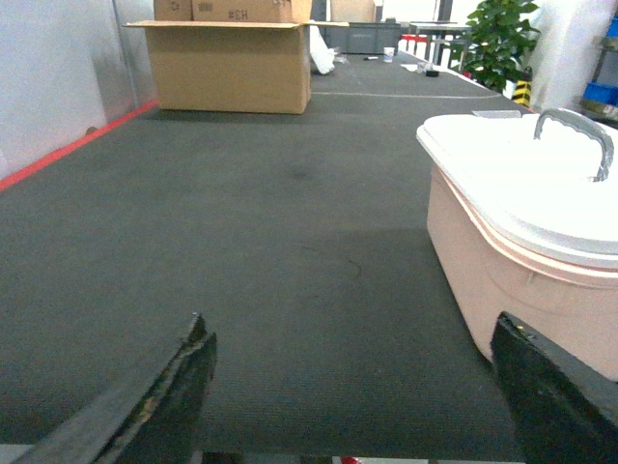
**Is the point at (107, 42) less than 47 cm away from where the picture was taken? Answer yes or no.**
No

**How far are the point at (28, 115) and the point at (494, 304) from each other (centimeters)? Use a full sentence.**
The actual distance between the point at (28, 115) and the point at (494, 304) is close to 96.2 cm.

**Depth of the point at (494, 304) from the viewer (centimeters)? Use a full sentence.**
Measured from the camera, the point at (494, 304) is 32.0 cm away.

